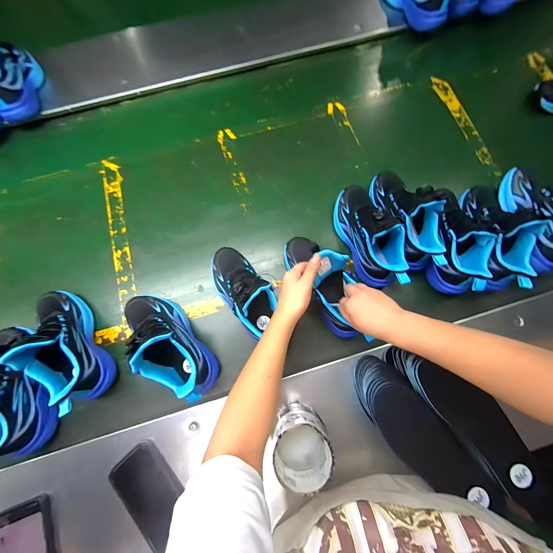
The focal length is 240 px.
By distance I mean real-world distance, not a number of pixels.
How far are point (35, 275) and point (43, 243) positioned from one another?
83 mm

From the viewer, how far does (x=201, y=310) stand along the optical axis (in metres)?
0.51

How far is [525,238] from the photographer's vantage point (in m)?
0.46

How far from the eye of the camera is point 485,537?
180 millimetres

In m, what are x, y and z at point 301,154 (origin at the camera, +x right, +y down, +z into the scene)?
(0.063, -0.311, 0.615)

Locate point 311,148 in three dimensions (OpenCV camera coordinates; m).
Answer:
(0.090, -0.330, 0.621)

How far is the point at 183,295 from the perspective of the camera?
1.716ft

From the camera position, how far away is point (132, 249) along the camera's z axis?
55.4 centimetres

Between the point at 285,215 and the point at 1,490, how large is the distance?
2.475ft

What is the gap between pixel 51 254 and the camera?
554 millimetres

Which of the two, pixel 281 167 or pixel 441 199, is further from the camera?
pixel 281 167

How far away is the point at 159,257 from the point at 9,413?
1.161ft

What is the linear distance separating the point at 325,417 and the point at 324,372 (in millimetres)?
94

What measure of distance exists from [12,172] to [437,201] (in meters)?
1.07

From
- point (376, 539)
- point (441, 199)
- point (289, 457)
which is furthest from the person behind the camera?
point (441, 199)

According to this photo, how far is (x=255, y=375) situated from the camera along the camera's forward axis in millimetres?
307

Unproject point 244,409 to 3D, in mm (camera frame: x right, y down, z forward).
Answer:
(-38, 157, 284)

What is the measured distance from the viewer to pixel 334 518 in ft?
0.70

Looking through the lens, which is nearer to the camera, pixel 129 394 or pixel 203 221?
pixel 129 394

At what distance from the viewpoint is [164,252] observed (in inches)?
21.76

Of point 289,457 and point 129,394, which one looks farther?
point 129,394

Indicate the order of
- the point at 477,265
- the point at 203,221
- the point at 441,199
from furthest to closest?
1. the point at 203,221
2. the point at 477,265
3. the point at 441,199

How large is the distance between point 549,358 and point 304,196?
0.49 m
